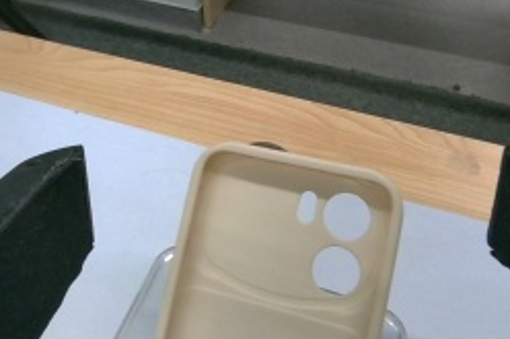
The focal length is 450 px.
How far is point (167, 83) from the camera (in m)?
0.407
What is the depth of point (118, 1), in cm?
160.2
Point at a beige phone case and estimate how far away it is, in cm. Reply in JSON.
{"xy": [258, 325], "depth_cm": 17.0}
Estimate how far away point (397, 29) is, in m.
1.617
